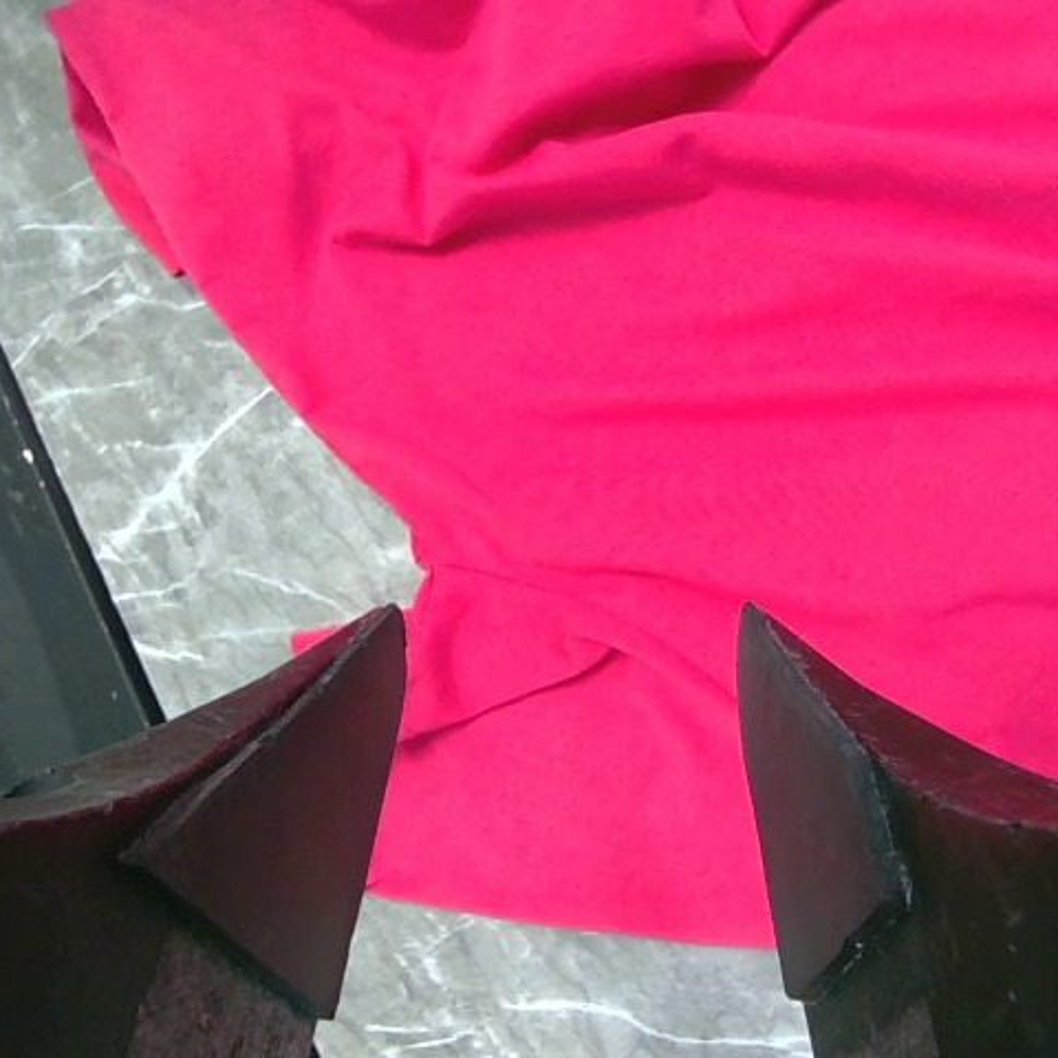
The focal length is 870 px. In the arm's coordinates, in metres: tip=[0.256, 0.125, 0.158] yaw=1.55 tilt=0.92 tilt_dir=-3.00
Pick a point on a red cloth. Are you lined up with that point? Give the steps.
Red cloth: pixel (856, 318)
Going straight down, the gripper lands at: (676, 592)
Offset right in the image ≈ 0.058 m
Offset up in the image ≈ 0.088 m
Image right, in the arm's axes = (cos(yaw), sin(yaw)) = (cos(1.55), sin(1.55)) = (0.021, 1.000)
Image up, in the arm's axes = (-sin(yaw), cos(yaw)) = (-1.000, 0.021)
Move = offset right · image right + offset up · image up = 0.058 · (0.021, 1.000) + 0.088 · (-1.000, 0.021) = (-0.087, 0.060) m
Target = tip + move = (0.256, 0.125) + (-0.087, 0.060) = (0.169, 0.185) m
Length of the move = √((-0.087)² + 0.060²) = 0.106 m
Lined up (within 0.02 m)? 0.106 ≥ 0.02, so no
